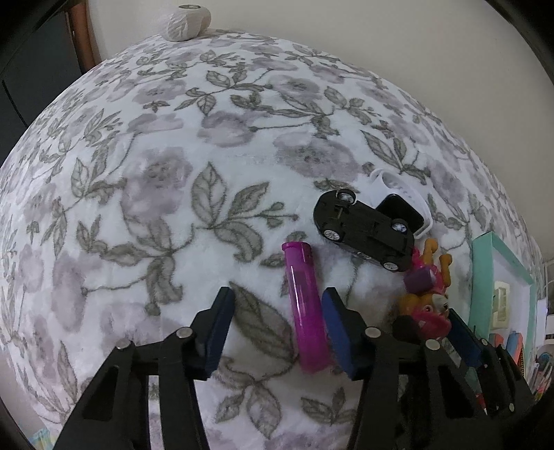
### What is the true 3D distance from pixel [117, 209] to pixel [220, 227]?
9 centimetres.

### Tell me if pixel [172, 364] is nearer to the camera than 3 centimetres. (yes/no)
No.

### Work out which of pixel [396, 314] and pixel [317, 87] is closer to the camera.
Pixel [396, 314].

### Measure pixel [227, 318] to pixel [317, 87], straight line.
27 centimetres.

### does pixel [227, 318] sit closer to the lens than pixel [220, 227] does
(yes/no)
Yes.

